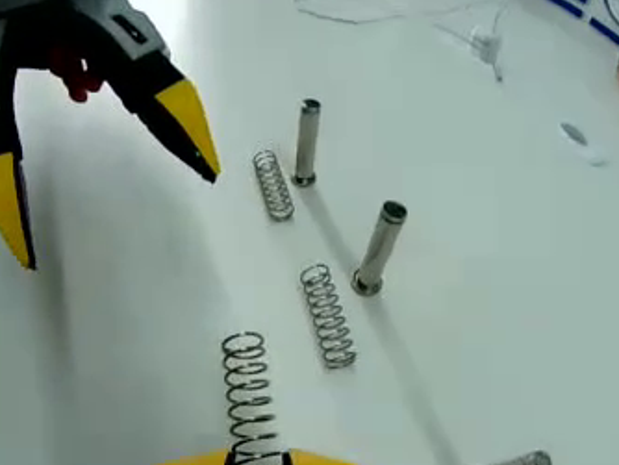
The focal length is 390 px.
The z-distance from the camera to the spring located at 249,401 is 0.16 metres.
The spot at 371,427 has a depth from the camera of 0.16 metres.
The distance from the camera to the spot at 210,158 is 0.17 metres.
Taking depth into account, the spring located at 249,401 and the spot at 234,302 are 0.05 metres apart.
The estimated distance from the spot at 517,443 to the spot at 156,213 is 0.24 metres.
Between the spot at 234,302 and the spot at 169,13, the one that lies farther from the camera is the spot at 169,13.
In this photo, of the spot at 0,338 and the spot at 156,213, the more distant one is the spot at 156,213.
